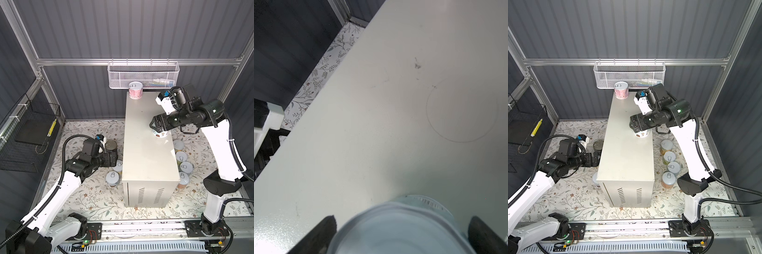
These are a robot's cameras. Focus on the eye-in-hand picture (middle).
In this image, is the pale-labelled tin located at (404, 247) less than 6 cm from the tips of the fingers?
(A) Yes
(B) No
(A)
